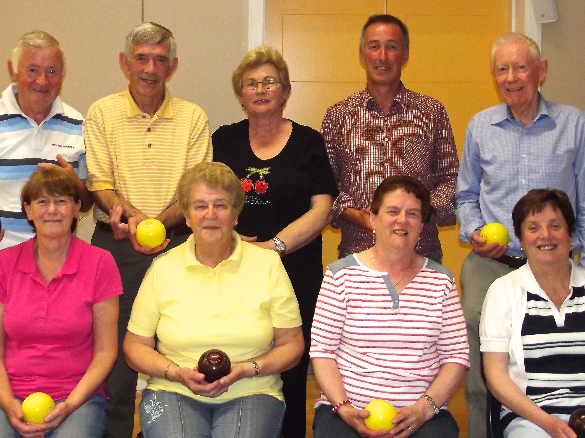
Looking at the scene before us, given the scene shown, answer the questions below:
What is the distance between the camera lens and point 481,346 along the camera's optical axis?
2.42m

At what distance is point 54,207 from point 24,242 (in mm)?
384

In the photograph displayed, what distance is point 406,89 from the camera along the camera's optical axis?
11.6 ft

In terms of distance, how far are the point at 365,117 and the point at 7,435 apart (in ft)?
7.68

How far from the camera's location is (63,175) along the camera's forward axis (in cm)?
255

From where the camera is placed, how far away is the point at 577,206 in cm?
299

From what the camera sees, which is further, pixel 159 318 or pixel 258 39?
pixel 258 39

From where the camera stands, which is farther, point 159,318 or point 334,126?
point 334,126

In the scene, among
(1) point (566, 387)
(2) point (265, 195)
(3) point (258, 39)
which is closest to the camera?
(1) point (566, 387)

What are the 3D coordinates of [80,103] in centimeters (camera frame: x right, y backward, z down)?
(-161, -465, -88)

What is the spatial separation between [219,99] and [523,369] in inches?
122

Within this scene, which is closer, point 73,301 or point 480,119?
point 73,301

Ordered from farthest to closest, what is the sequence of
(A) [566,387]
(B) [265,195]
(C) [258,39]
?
1. (C) [258,39]
2. (B) [265,195]
3. (A) [566,387]

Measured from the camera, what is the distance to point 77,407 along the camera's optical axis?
7.81 ft

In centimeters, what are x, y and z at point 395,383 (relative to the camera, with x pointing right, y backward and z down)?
(40, -236, 63)

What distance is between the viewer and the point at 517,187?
9.74ft

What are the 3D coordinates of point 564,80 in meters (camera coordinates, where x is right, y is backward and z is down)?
(2.03, -4.57, -1.04)

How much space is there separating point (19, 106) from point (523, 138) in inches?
97.3

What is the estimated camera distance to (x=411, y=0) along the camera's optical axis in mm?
4694

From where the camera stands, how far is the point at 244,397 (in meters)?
2.41

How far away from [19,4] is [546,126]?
383 centimetres

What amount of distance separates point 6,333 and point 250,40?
2896 millimetres

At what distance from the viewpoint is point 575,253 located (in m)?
4.75
